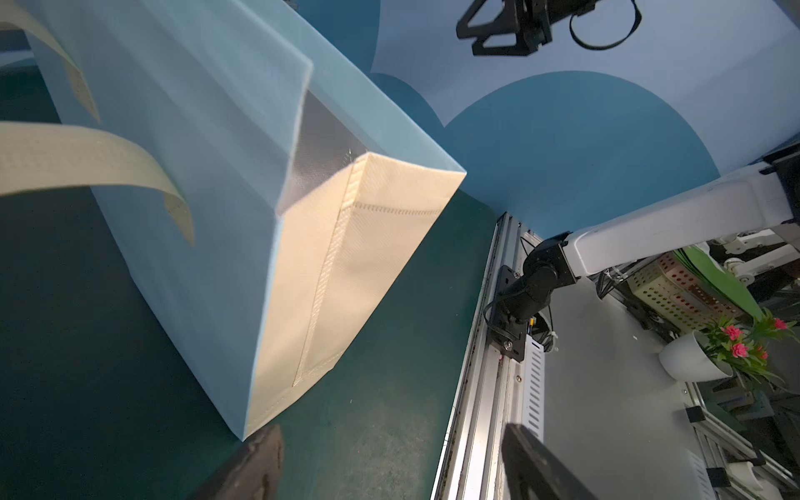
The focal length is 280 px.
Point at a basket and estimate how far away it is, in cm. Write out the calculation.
Location: (681, 297)
Edge pixels: (666, 319), (699, 279)
Size in pixels = √((699 − 666)² + (319 − 279)²) = 52 px
Actual size ≈ 11.8 cm
Depth = focal length × actual size ÷ size in pixels = 280 × 11.8 ÷ 52 = 63.5 cm
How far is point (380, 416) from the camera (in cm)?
31.7
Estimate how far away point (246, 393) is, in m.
0.185
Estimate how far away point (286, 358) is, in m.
0.181
